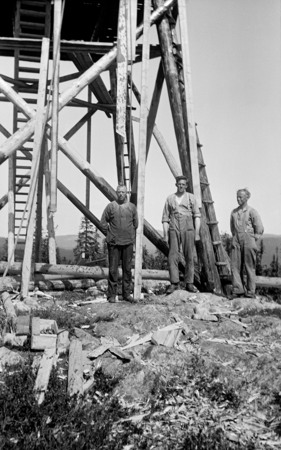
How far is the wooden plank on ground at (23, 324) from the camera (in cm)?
525.4
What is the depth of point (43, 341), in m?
4.85
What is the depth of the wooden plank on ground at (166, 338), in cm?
513.3
